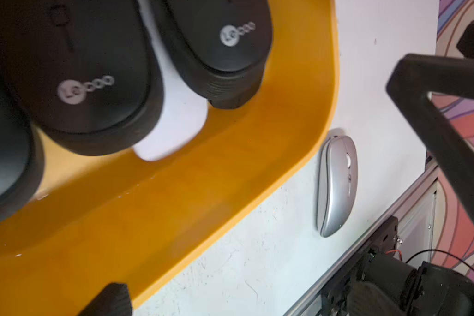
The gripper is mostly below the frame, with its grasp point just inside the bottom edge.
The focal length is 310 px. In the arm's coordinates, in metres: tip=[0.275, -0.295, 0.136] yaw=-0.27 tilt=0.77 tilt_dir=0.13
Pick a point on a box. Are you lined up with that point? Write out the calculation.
Box: pixel (90, 238)
Where the gripper would land if it went straight down: (103, 187)
Gap right in the image ≈ -0.013 m
Gap up in the image ≈ -0.020 m
Image right, in the arm's axes = (cos(yaw), sin(yaw)) = (cos(-0.27), sin(-0.27)) = (0.964, -0.267)
Image up, in the arm's axes = (-sin(yaw), cos(yaw)) = (0.267, 0.964)
Move = gap right * image right + gap up * image up = -0.013 * (0.964, -0.267) + (-0.020) * (0.267, 0.964) = (-0.018, -0.016) m
Target = tip + move = (0.275, -0.295) + (-0.018, -0.016) = (0.257, -0.311) m
Length of the move = sqrt((-0.018)^2 + (-0.016)^2) = 0.024 m
Lined up (within 0.02 m)? 0.024 >= 0.02, so no
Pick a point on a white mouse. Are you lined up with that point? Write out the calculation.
White mouse: pixel (176, 123)
Where the gripper would land if it went straight down: (103, 187)
Gap right in the image ≈ 0.037 m
Gap up in the image ≈ 0.034 m
Image right, in the arm's axes = (cos(yaw), sin(yaw)) = (cos(-0.27), sin(-0.27)) = (0.964, -0.267)
Image up, in the arm's axes = (-sin(yaw), cos(yaw)) = (0.267, 0.964)
Move = gap right * image right + gap up * image up = 0.037 * (0.964, -0.267) + 0.034 * (0.267, 0.964) = (0.045, 0.023) m
Target = tip + move = (0.275, -0.295) + (0.045, 0.023) = (0.320, -0.272) m
Length of the move = sqrt(0.045^2 + 0.023^2) = 0.051 m
Lined up (within 0.02 m)? 0.051 >= 0.02, so no
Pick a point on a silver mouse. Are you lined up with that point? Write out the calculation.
Silver mouse: pixel (335, 180)
Where the gripper would land if it went straight down: (103, 187)
Gap right in the image ≈ 0.223 m
Gap up in the image ≈ -0.046 m (measured in the arm's xy plane; from this camera angle, the point appears above the landing spot)
Image right, in the arm's axes = (cos(yaw), sin(yaw)) = (cos(-0.27), sin(-0.27)) = (0.964, -0.267)
Image up, in the arm's axes = (-sin(yaw), cos(yaw)) = (0.267, 0.964)
Move = gap right * image right + gap up * image up = 0.223 * (0.964, -0.267) + (-0.046) * (0.267, 0.964) = (0.203, -0.104) m
Target = tip + move = (0.275, -0.295) + (0.203, -0.104) = (0.478, -0.399) m
Length of the move = sqrt(0.203^2 + (-0.104)^2) = 0.228 m
Lined up (within 0.02 m)? 0.228 >= 0.02, so no
